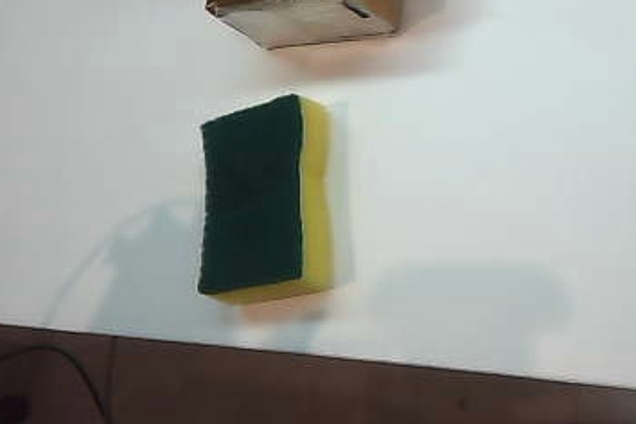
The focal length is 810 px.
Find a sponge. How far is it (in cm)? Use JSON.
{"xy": [268, 218], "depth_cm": 43.1}
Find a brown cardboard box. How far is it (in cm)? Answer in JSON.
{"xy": [320, 8], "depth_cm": 42.6}
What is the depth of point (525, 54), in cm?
40.2
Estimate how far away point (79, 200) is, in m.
0.568
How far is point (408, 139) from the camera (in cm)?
43.0
